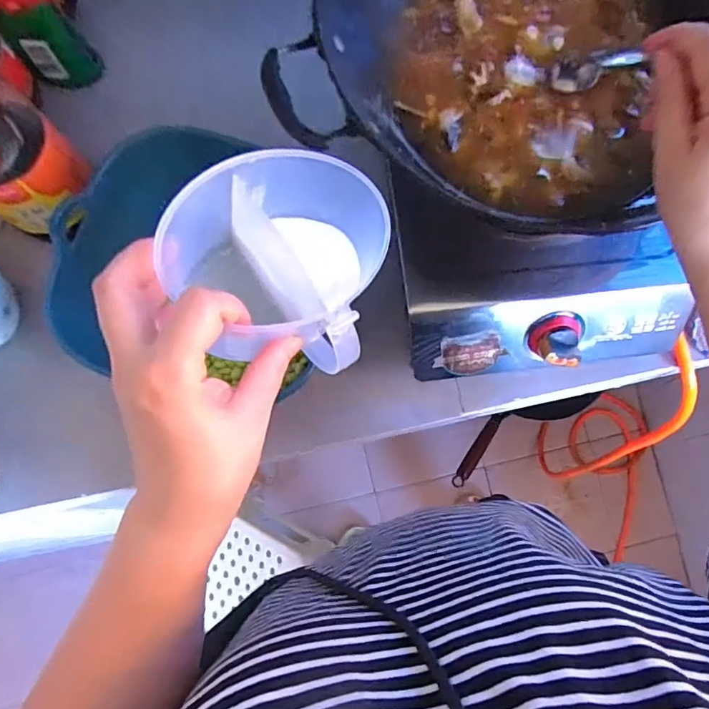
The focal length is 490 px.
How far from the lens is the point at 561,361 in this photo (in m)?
0.455

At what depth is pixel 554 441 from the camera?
1170 millimetres

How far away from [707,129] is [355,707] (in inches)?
12.78

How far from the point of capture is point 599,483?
3.751 feet

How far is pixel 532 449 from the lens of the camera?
1180 mm

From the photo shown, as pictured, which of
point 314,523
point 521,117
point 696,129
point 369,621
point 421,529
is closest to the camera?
point 369,621

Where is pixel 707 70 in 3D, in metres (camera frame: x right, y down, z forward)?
(0.181, -0.140, 0.249)

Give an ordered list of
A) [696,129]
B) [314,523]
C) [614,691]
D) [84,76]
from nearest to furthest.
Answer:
[614,691], [696,129], [84,76], [314,523]

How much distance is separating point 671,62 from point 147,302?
30.2cm

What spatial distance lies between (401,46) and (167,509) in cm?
41.2

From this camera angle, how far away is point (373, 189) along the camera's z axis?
1.040 ft

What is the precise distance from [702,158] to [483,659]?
10.81 inches

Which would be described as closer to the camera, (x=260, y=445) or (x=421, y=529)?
(x=260, y=445)

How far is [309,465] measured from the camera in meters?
1.241

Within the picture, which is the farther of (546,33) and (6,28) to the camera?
(6,28)

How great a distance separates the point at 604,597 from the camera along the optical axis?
0.203 m

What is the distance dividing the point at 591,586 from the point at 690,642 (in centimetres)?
4.9

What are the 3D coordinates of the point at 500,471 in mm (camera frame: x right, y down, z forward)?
(379, 309, 1179)

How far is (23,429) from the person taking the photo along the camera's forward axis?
2.207 feet

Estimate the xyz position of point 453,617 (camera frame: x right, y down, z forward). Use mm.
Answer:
(48, 127, 214)

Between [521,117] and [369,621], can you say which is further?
[521,117]

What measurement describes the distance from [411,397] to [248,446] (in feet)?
1.051

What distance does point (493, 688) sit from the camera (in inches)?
6.77
